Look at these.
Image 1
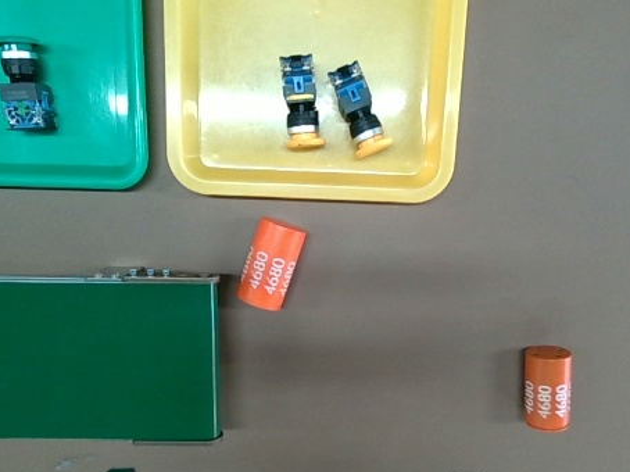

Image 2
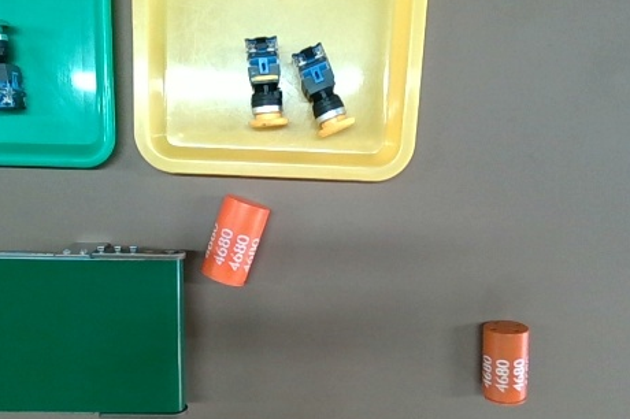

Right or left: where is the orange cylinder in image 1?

right

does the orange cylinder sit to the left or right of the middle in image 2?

right

